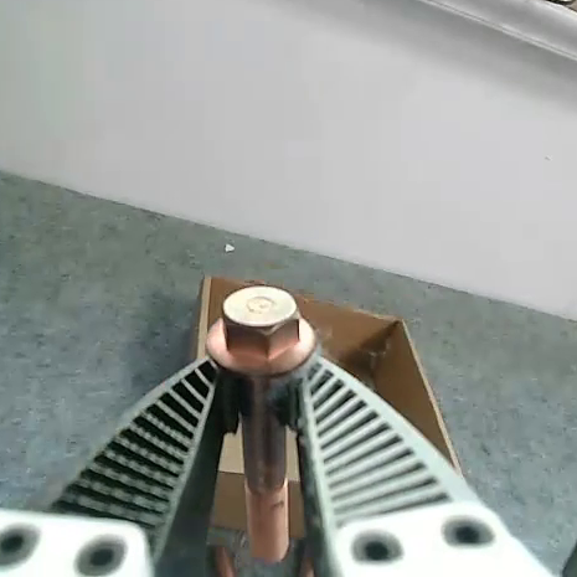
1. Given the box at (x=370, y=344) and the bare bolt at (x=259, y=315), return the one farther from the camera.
The box.
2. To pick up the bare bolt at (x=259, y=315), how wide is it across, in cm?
Around 1.4 centimeters.
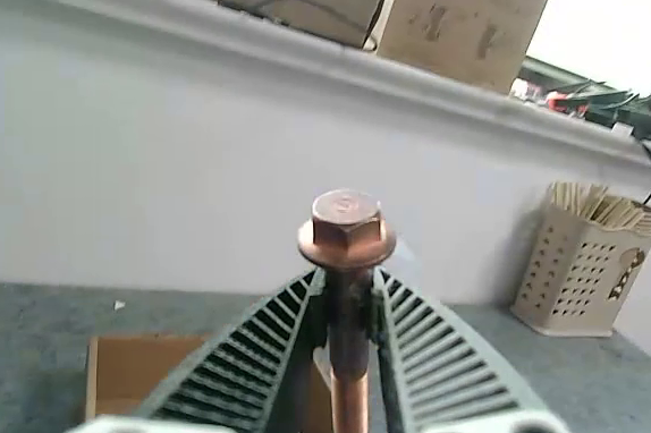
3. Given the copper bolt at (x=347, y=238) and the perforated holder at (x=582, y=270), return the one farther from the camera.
The perforated holder.
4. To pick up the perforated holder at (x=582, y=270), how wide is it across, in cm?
Around 14.0 centimeters.
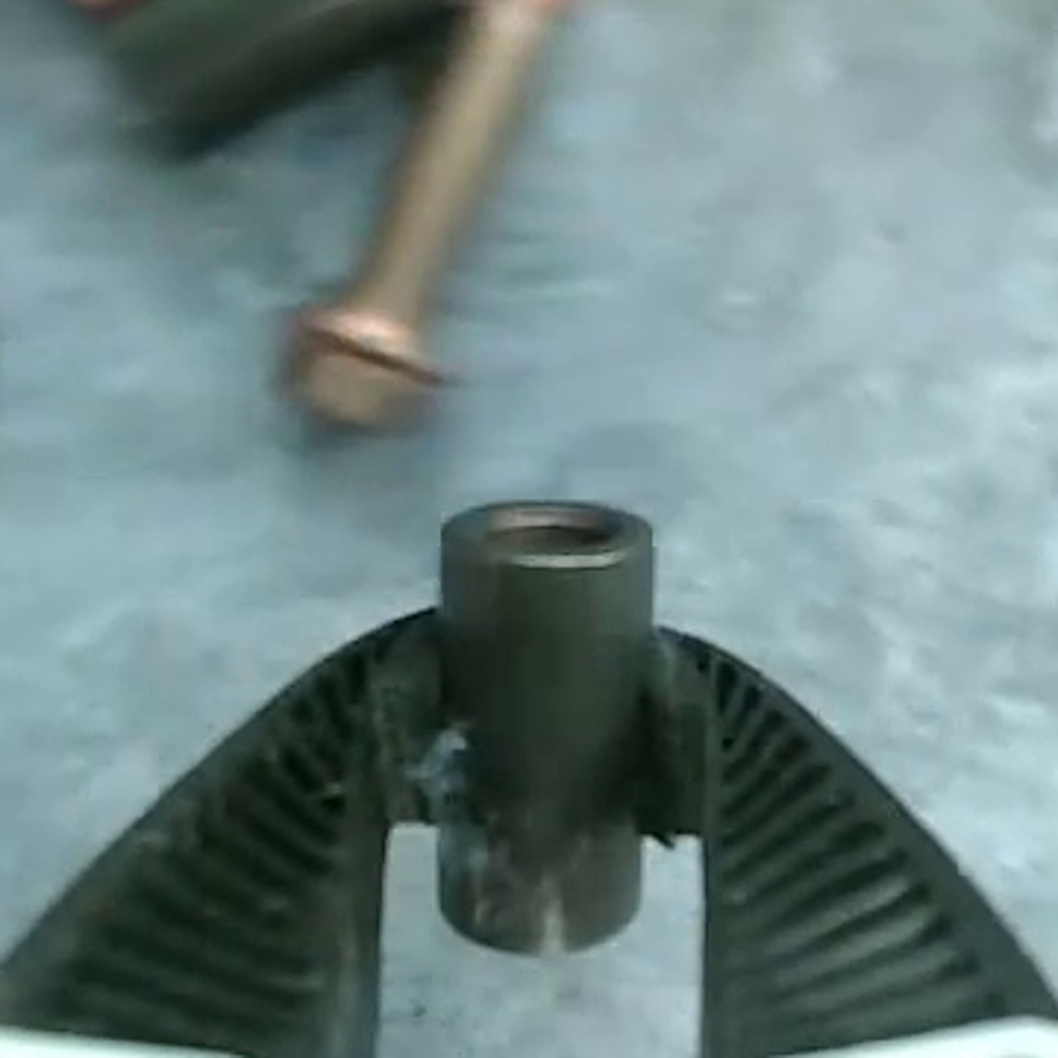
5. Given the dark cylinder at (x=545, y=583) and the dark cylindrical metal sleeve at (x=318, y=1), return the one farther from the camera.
The dark cylindrical metal sleeve.
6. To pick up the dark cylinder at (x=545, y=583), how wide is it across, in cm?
Around 1.6 centimeters.
